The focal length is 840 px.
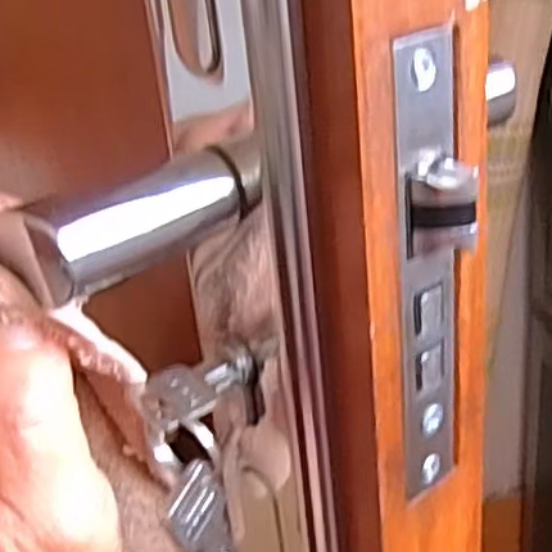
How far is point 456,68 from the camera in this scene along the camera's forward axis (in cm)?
18.8

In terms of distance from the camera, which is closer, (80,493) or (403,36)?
(403,36)

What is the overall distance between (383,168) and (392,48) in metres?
0.026

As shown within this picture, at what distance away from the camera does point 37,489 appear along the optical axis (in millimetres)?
197

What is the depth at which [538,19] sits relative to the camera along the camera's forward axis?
0.781 metres

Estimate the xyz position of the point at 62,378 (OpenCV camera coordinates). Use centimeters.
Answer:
(-5.1, 2.4, 20.3)

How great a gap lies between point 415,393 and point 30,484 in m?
0.096

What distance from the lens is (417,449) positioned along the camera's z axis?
0.741 feet

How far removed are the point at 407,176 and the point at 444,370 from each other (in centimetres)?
5.9

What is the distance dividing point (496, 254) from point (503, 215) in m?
0.063

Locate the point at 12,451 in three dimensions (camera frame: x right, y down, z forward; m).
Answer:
(-0.060, 0.040, 0.194)

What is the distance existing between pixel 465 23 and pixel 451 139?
0.085 feet

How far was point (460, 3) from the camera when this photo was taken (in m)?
0.182

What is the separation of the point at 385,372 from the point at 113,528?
8.0cm

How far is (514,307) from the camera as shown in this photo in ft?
3.775

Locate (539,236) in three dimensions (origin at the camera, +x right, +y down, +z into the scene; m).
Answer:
(0.328, -0.049, 1.039)

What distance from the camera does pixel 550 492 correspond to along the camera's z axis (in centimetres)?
119.3

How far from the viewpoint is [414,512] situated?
233 millimetres

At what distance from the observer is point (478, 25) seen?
0.613ft
